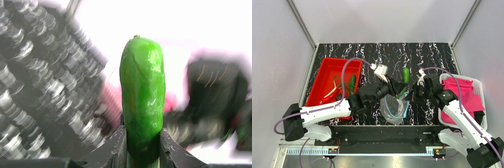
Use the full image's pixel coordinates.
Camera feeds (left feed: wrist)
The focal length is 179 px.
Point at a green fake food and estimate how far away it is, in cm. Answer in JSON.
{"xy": [142, 90], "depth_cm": 11.5}
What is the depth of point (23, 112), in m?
0.399
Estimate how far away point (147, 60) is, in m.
0.110
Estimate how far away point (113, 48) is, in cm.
73.5
